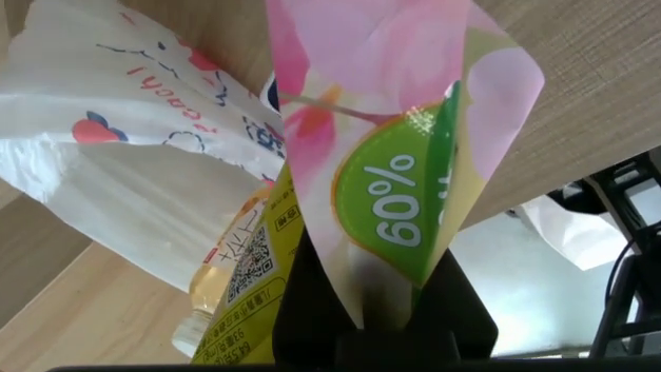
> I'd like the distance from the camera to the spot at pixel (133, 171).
Approximately 0.344 m.
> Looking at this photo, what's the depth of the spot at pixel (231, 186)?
Depth: 0.386 m.
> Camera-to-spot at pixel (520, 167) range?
Looks like 0.254 m.
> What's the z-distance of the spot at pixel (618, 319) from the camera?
Roughly 0.538 m from the viewpoint.
